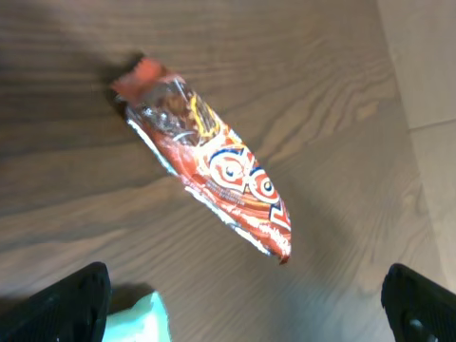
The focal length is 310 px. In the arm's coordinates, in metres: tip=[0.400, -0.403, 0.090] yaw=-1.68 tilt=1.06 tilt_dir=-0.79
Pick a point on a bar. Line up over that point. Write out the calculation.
Bar: at (222, 176)
Spot straight below the gripper: (105, 271)
Offset right in the image ≈ 0.059 m
Offset up in the image ≈ 0.059 m
Image right, in the arm's axes = (cos(yaw), sin(yaw)) = (cos(-1.68), sin(-1.68)) = (-0.109, -0.994)
Image up, in the arm's axes = (-sin(yaw), cos(yaw)) = (0.994, -0.109)
Move = offset right × image right + offset up × image up = 0.059 × (-0.109, -0.994) + 0.059 × (0.994, -0.109) = (0.052, -0.065) m
Target = tip + move = (0.400, -0.403) + (0.052, -0.065) = (0.452, -0.468) m
Length of the move = √(0.052² + (-0.065)²) = 0.083 m
Already lined up (within 0.02 m)? 0.083 ≥ 0.02, so no
